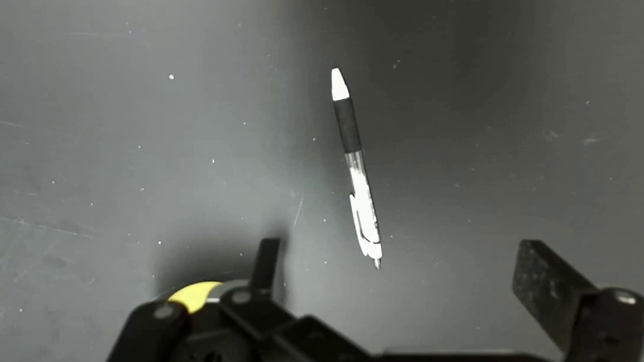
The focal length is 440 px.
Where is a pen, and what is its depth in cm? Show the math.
Pixel: (361, 200)
Endpoints: (333, 68), (374, 266)
Apparent size = √((374 - 333)² + (266 - 68)²) = 202 px
Real size ≈ 14.0 cm
Depth = focal length · real size / apparent size = 440 · 14.0 / 202 = 30.5 cm
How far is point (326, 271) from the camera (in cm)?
31.7
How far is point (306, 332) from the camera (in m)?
0.093
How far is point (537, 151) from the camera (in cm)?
29.4
